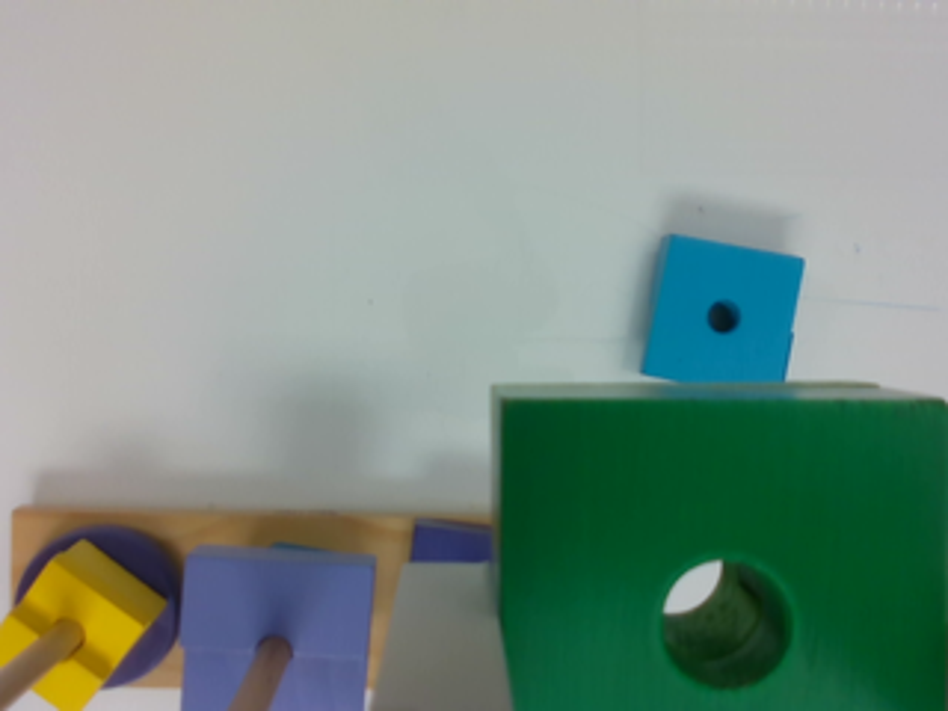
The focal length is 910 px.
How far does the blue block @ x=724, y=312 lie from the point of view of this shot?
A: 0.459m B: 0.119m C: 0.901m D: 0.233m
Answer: A
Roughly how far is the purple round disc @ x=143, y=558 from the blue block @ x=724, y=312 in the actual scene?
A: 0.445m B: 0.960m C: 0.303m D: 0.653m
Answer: C
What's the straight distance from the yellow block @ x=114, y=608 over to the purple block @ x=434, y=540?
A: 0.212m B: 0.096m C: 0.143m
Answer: C
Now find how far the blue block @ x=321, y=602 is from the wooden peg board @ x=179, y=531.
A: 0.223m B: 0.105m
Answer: B
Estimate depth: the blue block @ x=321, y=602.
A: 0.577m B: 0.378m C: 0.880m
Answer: B
